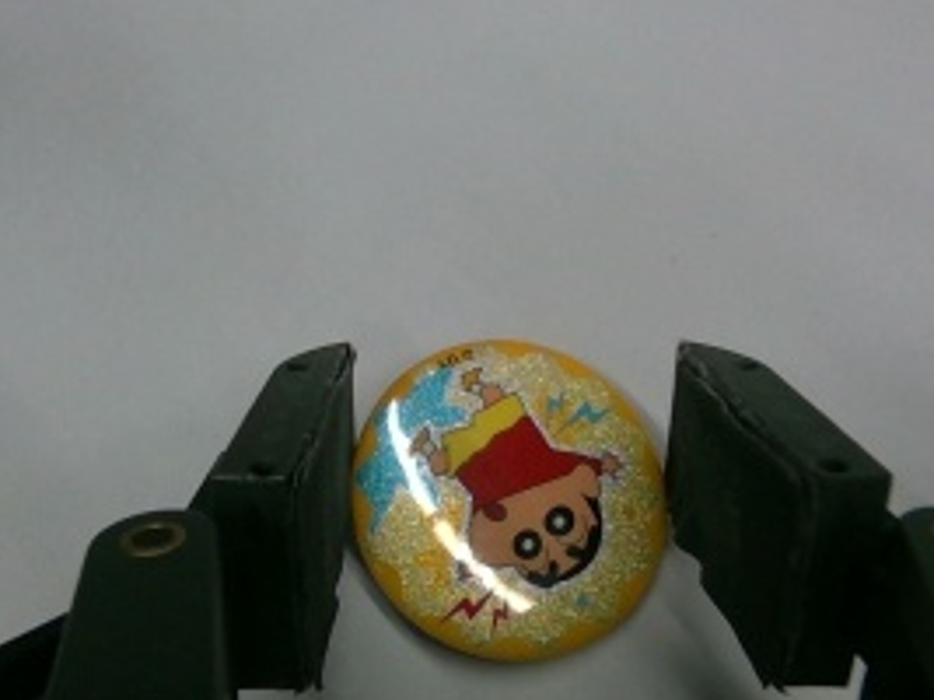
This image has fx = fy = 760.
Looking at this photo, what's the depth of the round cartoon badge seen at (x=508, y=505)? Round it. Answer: 3 inches
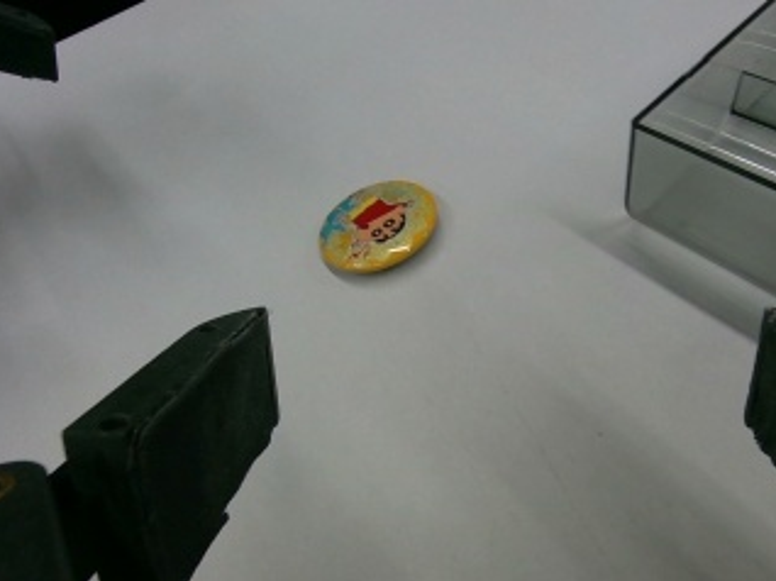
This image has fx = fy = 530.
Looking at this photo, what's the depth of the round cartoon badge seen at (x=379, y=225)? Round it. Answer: 7 inches
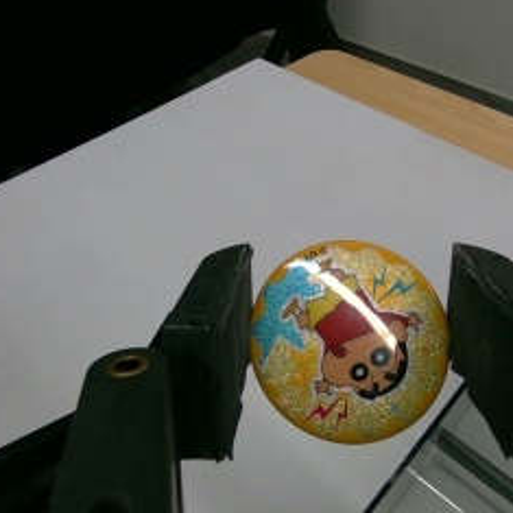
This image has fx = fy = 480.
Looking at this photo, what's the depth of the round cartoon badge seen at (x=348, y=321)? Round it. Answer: 3 inches
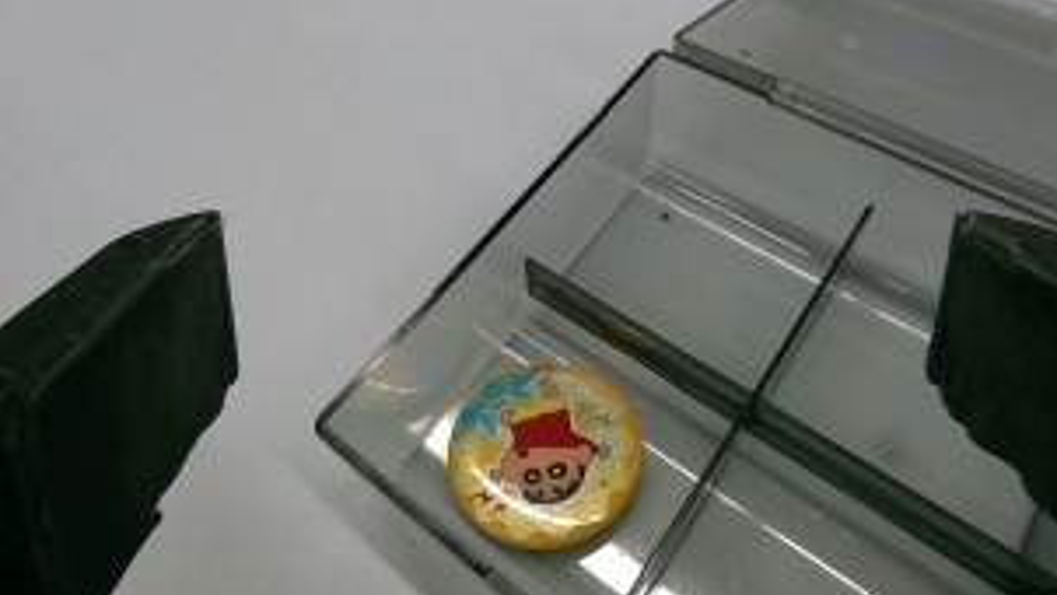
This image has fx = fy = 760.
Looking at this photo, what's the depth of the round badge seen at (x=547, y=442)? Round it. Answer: 7 inches
